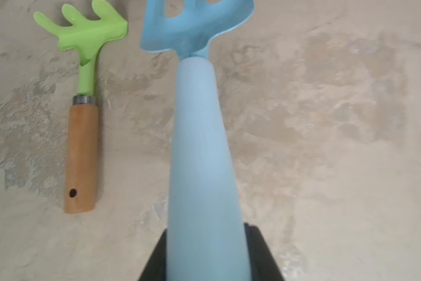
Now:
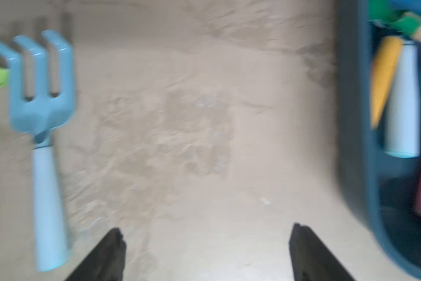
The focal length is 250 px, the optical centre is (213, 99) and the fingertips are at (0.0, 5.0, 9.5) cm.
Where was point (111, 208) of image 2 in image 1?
[241, 180]
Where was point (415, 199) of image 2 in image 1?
out of view
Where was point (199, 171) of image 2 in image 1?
[360, 136]
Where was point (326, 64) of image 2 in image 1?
out of view
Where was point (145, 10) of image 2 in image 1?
out of view
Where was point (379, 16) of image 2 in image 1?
out of view
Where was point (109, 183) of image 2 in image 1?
[237, 147]
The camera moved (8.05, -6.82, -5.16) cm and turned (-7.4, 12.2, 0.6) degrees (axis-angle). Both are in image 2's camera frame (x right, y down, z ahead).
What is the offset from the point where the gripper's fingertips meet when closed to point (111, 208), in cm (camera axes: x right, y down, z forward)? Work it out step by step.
Same point in image 1: (241, 180)
Lens distortion: small
With the camera's turn undone = (241, 180) rotated by (7.4, -12.2, -0.6) degrees = (188, 145)
Disparity in x = 188 − 111 = 77 px
Pixels from centre = 188 − 213 = -25 px
Depth = (focal length × move right − pixels from centre × move ahead) ÷ disparity = (250 × 8.05 − (-25) × (-5.16)) ÷ 77 = (2012.5 − 129) ÷ 77 = 1883.5 ÷ 77 = 24.5 cm
Right of the camera ≈ -9.9 cm
Down from the camera ≈ 10.0 cm
Offset = (right, down, depth) − fingertips = (-9.9, 10.0, 24.5) − (0.0, 5.0, 9.5) = (-9.9, 5.0, 15.0) cm
Is that point where the fingertips would close? no
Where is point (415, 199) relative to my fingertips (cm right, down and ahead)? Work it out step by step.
Same point in image 1: out of view, so can't triangulate
Depth ≈ 24.5 cm
Right of the camera ≈ 20.0 cm
Down from the camera ≈ 9.2 cm
Offset = (right, down, depth) − fingertips = (20.0, 9.2, 24.5) − (0.0, 5.0, 9.5) = (20.0, 4.2, 15.0) cm
Is that point where the fingertips would close? no
